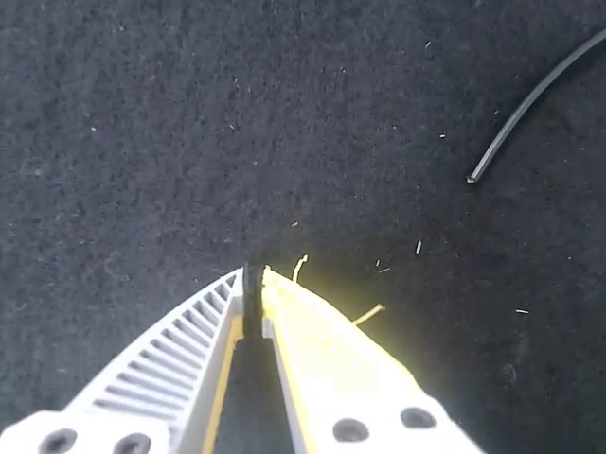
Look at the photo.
the spot at pixel (562, 86) camera depth	0.14 m
the spot at pixel (85, 43) camera depth	0.14 m
the spot at pixel (28, 228) camera depth	0.13 m
the spot at pixel (483, 62) camera depth	0.14 m
the spot at pixel (113, 23) camera depth	0.14 m
the spot at pixel (73, 159) camera depth	0.13 m
the spot at pixel (578, 287) distance from viewpoint	0.13 m
